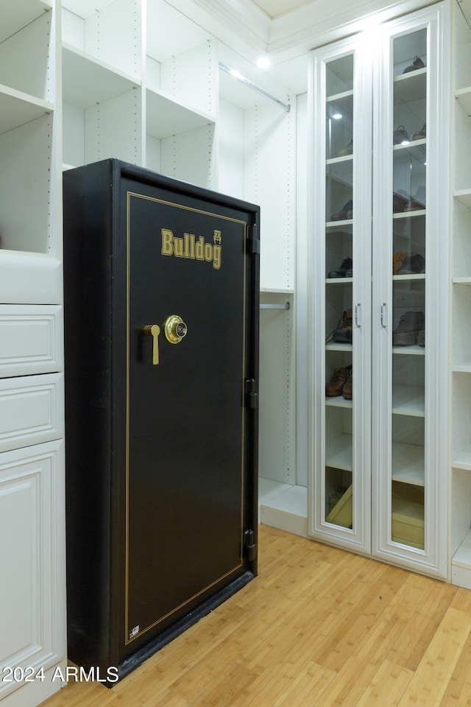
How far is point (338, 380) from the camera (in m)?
2.438
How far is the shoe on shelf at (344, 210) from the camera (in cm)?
236.7
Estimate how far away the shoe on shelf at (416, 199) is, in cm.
217.0
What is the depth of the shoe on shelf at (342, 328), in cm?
239.6
